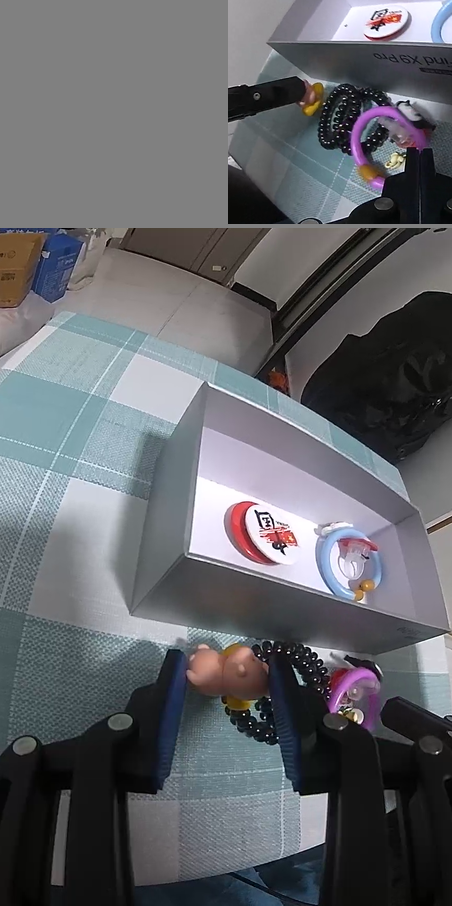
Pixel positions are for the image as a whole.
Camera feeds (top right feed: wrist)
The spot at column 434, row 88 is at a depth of 12.6 centimeters.
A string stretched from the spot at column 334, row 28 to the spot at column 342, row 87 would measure 9.5 centimeters.
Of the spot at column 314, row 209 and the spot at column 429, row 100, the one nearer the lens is the spot at column 429, row 100.
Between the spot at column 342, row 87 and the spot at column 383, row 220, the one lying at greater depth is the spot at column 342, row 87.
